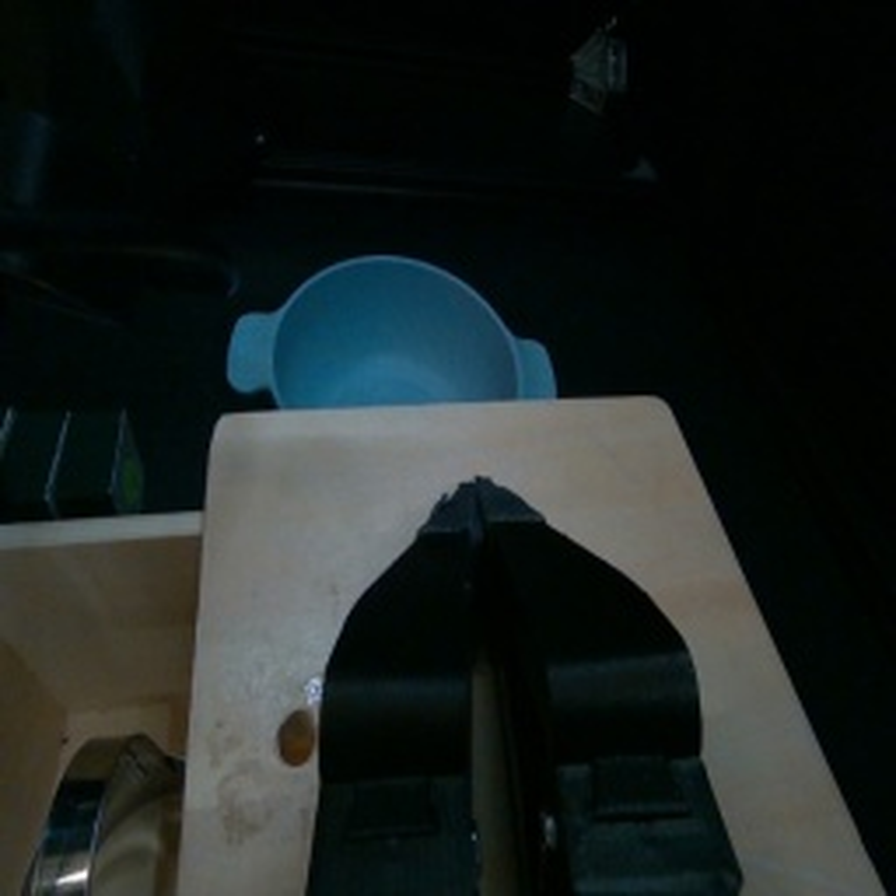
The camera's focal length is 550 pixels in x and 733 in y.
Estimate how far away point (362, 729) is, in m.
0.07
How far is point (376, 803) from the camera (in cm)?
6.9
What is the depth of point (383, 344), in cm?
34.1
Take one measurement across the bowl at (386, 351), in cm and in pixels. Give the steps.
Real size ≈ 14.8 cm
Edge pixels: (234, 337), (503, 325)
Size in the image = √((503 - 234)² + (337 - 325)²) = 269 px
